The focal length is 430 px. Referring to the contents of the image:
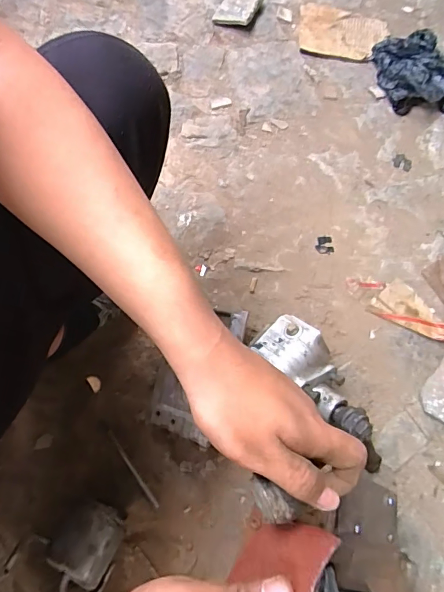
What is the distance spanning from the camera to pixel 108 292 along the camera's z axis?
30.2 cm

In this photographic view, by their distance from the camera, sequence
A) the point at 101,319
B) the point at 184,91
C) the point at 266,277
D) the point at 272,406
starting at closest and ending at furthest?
the point at 272,406, the point at 101,319, the point at 266,277, the point at 184,91

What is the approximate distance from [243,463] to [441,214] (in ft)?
2.444

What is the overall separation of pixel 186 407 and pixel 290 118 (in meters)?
0.617

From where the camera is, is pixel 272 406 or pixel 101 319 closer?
pixel 272 406

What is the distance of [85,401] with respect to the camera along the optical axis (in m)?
0.707

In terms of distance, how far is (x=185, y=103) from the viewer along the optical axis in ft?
2.905

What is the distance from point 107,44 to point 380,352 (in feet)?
2.157

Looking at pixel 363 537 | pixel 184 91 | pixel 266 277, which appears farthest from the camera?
pixel 184 91

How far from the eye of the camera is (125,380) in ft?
2.371

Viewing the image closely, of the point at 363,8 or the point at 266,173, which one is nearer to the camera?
the point at 266,173

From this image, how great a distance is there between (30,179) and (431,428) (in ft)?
2.396

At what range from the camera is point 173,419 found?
686 mm

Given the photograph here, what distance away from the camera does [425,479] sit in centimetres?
72.8

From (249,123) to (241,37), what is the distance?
8.87 inches

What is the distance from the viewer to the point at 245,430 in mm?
281

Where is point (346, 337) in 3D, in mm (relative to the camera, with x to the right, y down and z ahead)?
(219, 72, 795)

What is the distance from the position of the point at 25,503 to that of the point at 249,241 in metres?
0.586

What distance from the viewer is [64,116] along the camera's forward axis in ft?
0.865

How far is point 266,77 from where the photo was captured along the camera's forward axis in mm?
899

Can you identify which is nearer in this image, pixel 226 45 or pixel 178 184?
pixel 178 184

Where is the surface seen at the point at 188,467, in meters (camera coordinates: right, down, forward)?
(-0.056, 0.274, 0.696)

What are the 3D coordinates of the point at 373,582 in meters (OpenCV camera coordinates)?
(0.184, 0.354, 0.570)
